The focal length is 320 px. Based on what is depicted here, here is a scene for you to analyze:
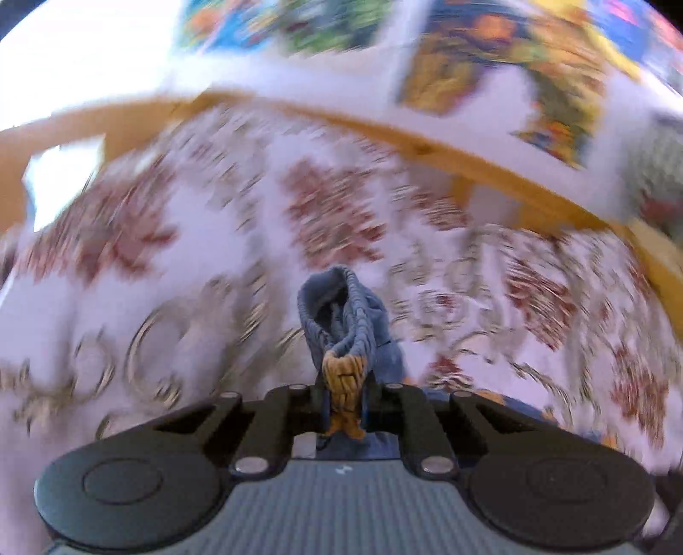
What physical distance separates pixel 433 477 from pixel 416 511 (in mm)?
12

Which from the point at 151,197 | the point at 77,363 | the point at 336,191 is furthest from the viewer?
the point at 336,191

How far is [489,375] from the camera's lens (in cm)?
34.4

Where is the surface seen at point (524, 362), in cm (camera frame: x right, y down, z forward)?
(24.2, 8.9, 37.2)

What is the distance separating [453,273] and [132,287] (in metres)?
0.428

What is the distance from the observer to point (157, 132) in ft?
1.226

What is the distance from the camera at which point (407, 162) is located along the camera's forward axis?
0.625 metres

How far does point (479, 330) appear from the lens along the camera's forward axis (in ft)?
1.269

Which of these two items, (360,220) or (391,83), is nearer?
(360,220)

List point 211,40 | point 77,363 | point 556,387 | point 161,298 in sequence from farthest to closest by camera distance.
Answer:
point 211,40, point 556,387, point 161,298, point 77,363

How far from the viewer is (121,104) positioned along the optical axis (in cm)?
30.7

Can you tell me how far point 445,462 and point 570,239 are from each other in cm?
73.8

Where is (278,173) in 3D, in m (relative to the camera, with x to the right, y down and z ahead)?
(-0.083, -0.155, 0.378)

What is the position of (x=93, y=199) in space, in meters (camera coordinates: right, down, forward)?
(-0.213, -0.081, 0.199)

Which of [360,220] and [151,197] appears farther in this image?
[360,220]

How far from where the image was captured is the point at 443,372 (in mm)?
327

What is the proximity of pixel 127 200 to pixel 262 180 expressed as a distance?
0.561 ft

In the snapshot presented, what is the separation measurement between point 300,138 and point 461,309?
1.109 ft

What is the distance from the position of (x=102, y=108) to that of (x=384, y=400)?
0.469 m

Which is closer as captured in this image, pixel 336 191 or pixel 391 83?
pixel 336 191

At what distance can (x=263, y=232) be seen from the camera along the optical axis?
322mm

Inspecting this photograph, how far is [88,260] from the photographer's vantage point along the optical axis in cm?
16.5

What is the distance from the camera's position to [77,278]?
0.500ft
